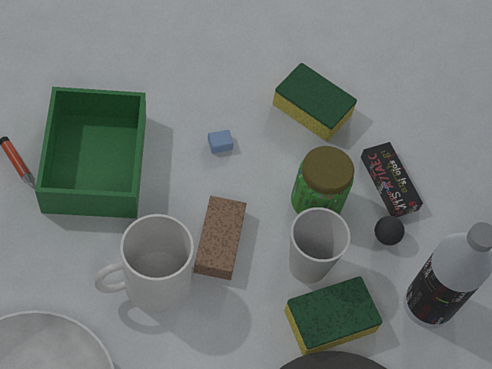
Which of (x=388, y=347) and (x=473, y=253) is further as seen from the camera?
(x=388, y=347)

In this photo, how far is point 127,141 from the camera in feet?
3.65

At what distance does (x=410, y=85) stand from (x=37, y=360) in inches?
26.40

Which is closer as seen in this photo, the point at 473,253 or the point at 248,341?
the point at 473,253

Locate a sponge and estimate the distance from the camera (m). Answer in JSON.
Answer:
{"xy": [332, 316], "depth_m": 0.977}

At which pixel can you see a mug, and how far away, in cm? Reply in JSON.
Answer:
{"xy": [153, 257], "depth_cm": 102.8}

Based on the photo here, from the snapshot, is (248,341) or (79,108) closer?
(248,341)

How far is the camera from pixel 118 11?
123.1cm

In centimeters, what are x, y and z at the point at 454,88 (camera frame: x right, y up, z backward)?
(32.0, 14.7, -121.7)

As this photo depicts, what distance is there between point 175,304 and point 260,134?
28.9 centimetres

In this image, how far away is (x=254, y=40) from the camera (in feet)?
4.03

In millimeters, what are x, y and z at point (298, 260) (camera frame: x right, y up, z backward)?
(65, -93, -975)

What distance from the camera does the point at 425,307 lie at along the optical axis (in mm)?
977

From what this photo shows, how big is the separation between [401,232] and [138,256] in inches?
13.59

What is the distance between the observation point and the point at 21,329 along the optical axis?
938 millimetres

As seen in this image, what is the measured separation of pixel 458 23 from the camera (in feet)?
4.21

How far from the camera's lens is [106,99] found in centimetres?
109.2

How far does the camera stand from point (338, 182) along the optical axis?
3.295 feet

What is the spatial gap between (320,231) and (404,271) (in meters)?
0.13
